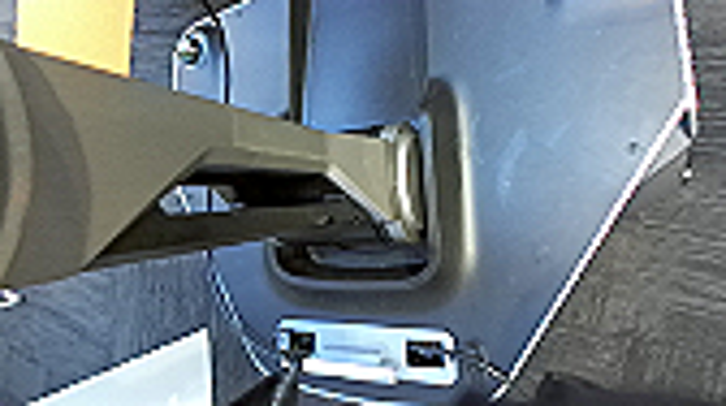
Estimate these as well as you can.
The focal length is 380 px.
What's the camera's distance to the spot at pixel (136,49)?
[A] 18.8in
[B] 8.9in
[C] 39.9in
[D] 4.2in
C
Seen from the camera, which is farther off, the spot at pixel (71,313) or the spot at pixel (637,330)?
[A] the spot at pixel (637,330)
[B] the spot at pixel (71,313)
B
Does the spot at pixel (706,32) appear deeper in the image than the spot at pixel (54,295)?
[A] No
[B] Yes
A
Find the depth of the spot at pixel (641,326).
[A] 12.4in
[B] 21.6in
B
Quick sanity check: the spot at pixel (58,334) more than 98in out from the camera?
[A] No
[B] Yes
A
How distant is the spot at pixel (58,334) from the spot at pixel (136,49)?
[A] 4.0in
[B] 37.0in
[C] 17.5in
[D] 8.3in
B
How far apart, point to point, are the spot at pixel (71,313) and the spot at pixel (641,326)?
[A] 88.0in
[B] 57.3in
B
